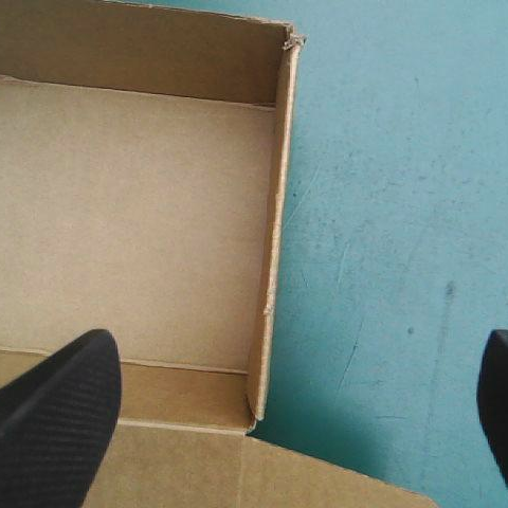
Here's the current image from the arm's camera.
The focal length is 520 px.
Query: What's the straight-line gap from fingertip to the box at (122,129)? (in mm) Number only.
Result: 274
